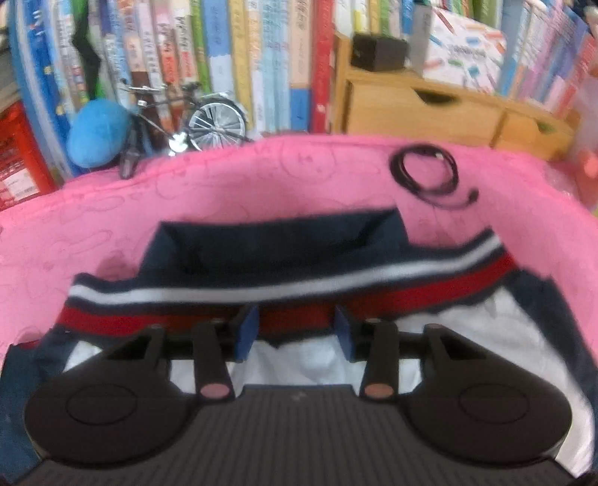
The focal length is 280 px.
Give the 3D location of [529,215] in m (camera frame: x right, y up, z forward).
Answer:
(0.272, 0.031, 0.245)

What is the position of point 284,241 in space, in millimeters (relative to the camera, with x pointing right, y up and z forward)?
(-8, 0, 175)

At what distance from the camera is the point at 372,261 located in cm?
16.2

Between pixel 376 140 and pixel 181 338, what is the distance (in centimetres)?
28.9

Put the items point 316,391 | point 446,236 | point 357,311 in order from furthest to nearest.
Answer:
1. point 446,236
2. point 357,311
3. point 316,391

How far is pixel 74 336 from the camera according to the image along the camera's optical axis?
0.122 m

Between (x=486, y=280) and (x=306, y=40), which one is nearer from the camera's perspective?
(x=486, y=280)

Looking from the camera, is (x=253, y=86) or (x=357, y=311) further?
(x=253, y=86)

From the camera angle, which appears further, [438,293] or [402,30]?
[402,30]

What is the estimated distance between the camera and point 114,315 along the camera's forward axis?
133 mm

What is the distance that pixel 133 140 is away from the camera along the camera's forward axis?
248 mm

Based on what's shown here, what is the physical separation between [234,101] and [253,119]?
3.8 cm

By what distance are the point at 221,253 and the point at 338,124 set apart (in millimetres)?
211

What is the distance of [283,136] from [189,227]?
0.583ft

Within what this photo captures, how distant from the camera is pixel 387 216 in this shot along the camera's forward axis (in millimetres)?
182

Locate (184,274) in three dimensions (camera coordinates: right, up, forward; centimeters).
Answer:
(-6.6, -1.9, 15.2)

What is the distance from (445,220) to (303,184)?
0.137m

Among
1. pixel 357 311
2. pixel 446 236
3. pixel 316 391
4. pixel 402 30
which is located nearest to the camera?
pixel 316 391

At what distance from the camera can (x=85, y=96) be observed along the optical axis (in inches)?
7.84

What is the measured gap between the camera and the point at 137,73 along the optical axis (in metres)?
0.224

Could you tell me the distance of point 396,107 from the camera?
27.5cm

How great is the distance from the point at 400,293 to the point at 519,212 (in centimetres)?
22.9

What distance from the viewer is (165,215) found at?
227 mm
